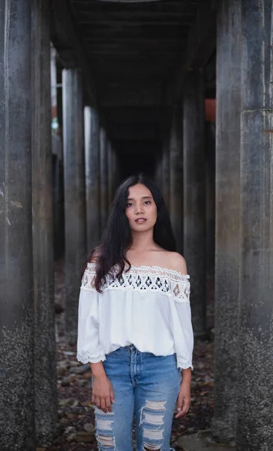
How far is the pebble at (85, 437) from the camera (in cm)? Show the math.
Endpoints: (74, 437), (94, 437)
Physical span ≈ 19.8 cm
Span in pixels = 94 − 74 = 20 px
Focal length ≈ 540 px
Depth = focal length × physical span ÷ span in pixels = 540 × 19.8 ÷ 20 = 534.6 cm
